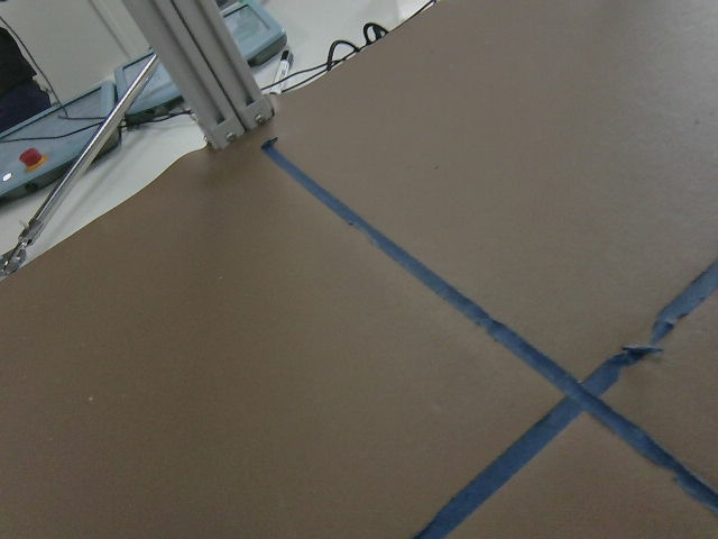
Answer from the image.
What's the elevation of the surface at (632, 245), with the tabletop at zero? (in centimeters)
Its height is 0.0 centimeters.

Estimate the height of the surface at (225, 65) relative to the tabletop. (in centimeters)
It's 4.8 centimeters up.

